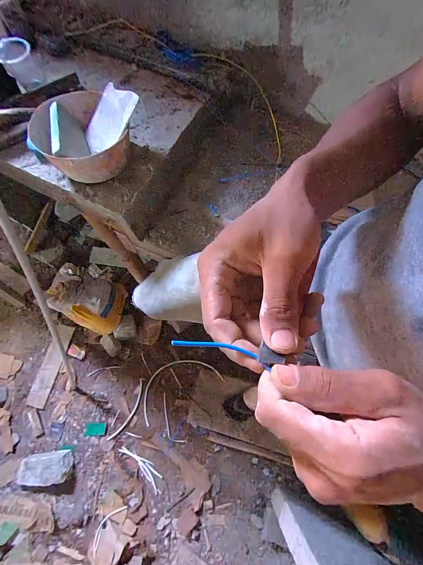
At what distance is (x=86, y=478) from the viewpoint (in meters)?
1.138

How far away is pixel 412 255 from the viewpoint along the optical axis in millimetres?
242

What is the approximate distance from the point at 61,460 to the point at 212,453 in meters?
0.656

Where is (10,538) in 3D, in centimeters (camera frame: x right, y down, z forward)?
(-80.6, 102.7, 104.4)

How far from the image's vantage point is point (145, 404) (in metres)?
1.251

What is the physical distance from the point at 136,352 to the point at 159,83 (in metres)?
1.106

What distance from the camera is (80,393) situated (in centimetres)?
124.5

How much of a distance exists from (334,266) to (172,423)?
1182 millimetres

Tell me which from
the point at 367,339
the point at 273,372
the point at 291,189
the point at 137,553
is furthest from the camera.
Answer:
the point at 137,553

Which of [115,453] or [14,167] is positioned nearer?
[14,167]

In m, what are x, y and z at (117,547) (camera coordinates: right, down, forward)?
(-0.386, 1.080, 1.064)

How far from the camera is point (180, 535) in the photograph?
110.2 cm

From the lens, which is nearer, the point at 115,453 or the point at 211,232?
the point at 211,232

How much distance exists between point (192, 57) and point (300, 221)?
68.2 centimetres

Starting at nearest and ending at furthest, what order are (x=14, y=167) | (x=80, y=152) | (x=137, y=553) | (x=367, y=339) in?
(x=367, y=339)
(x=80, y=152)
(x=14, y=167)
(x=137, y=553)

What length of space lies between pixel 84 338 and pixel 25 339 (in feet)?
0.945

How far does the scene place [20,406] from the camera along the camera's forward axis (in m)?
1.202

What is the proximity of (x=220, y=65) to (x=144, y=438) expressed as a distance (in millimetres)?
1413

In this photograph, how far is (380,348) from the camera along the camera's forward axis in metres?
0.273

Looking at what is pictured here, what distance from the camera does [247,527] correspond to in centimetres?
110.1

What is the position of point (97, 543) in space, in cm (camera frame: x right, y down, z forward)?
(-47.1, 107.4, 107.2)

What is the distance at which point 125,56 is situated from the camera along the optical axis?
0.655 metres

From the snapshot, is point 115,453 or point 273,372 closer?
point 273,372
